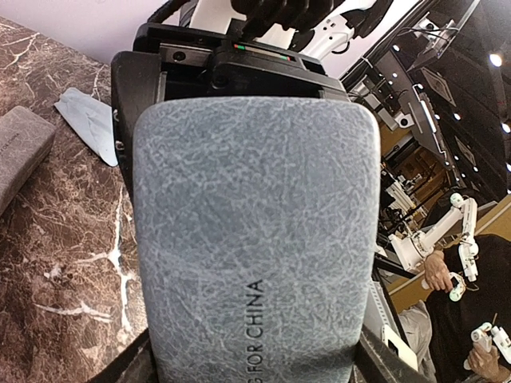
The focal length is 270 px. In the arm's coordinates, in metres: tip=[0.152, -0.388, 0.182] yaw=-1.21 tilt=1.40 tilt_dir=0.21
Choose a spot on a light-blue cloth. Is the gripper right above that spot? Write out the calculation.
Light-blue cloth: pixel (88, 115)
Spot straight below the gripper: (255, 337)
Gap right in the image ≈ -0.176 m
Gap up in the image ≈ 0.306 m
Image right, in the arm's axes = (cos(yaw), sin(yaw)) = (cos(-1.21), sin(-1.21)) = (0.353, -0.936)
Image up, in the arm's axes = (-sin(yaw), cos(yaw)) = (0.936, 0.353)
Move = gap right × image right + gap up × image up = -0.176 × (0.353, -0.936) + 0.306 × (0.936, 0.353) = (0.224, 0.273) m
Goal = tip + move = (0.152, -0.388) + (0.224, 0.273) = (0.376, -0.115) m
Length of the move = √(0.224² + 0.273²) = 0.353 m
Lined up (within 0.02 m)? 0.353 ≥ 0.02, so no
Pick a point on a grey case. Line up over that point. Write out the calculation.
Grey case: pixel (258, 187)
Spot straight below the gripper: (255, 337)
Gap right in the image ≈ -0.038 m
Gap up in the image ≈ 0.010 m
Image right, in the arm's axes = (cos(yaw), sin(yaw)) = (cos(-1.21), sin(-1.21)) = (0.353, -0.936)
Image up, in the arm's axes = (-sin(yaw), cos(yaw)) = (0.936, 0.353)
Move = gap right × image right + gap up × image up = -0.038 × (0.353, -0.936) + 0.010 × (0.936, 0.353) = (-0.004, 0.039) m
Goal = tip + move = (0.152, -0.388) + (-0.004, 0.039) = (0.148, -0.349) m
Length of the move = √((-0.004)² + 0.039²) = 0.039 m
Lined up before moving (within 0.02 m)? 0.039 ≥ 0.02, so no
